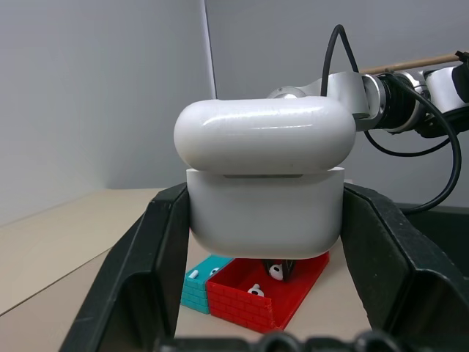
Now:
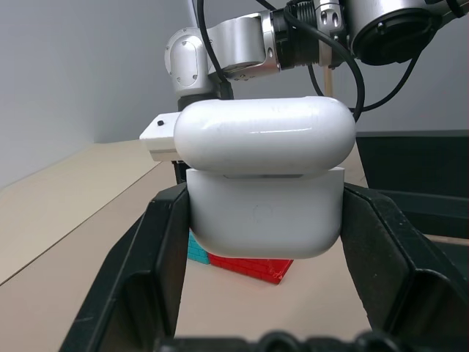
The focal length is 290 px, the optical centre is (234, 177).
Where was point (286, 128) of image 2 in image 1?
moved
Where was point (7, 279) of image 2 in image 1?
[7, 310]
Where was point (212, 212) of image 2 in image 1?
moved
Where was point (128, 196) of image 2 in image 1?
hidden
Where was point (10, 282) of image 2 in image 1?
[10, 313]
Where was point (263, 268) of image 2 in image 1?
[263, 321]
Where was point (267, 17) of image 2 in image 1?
moved
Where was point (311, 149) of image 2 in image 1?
moved
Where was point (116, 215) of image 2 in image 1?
hidden
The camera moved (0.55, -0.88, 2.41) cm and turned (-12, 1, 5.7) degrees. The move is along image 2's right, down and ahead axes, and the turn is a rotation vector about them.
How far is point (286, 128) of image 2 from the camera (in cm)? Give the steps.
Match in image 1: it moved, so can't triangulate
Depth by eye ≈ 7.4 cm
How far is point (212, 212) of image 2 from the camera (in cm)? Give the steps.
Match in image 1: it moved, so can't triangulate
Depth by eye ≈ 9.2 cm
